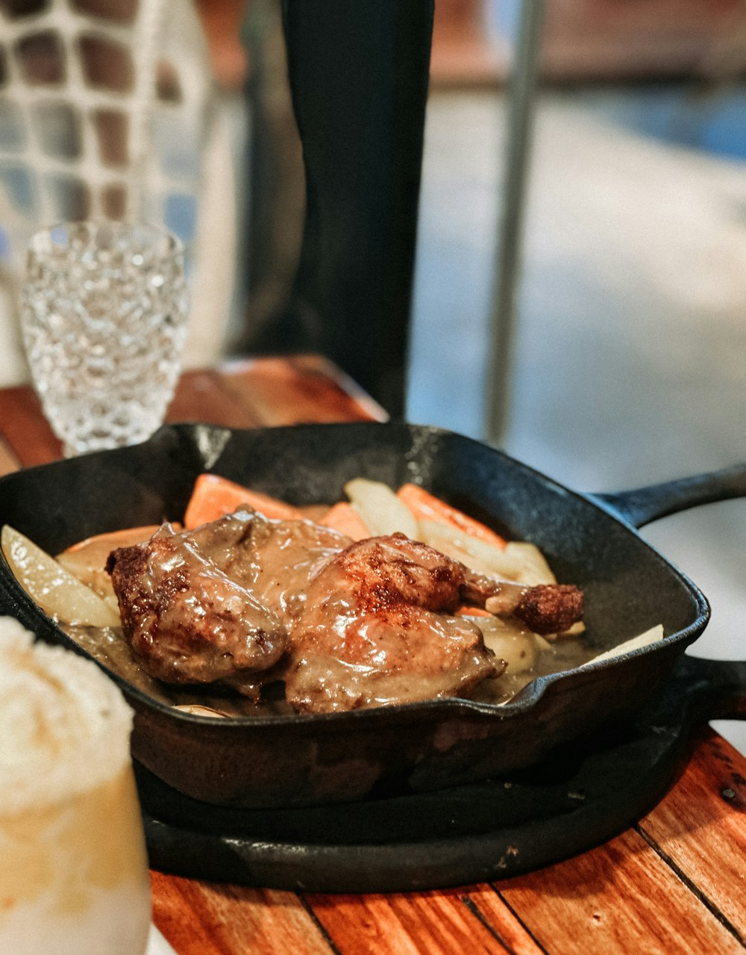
Input: Tell me the distance from the viewpoint to the browned chicken piece at column 313, row 611. I need it in cm. Digits only.
Output: 67.2
Input: distance from the clear glass cup at column 105, row 329 to the browned chicken piece at column 313, row 611 in cm? Digits only.
Output: 25.4
Input: What's the distance to the sliced carrot at column 230, row 499 from the camera position in cm? Digits only.
Output: 78.6
Input: What distance separates the potato wedge at column 489, row 555 from the camera in cm? Digits only.
Output: 77.5
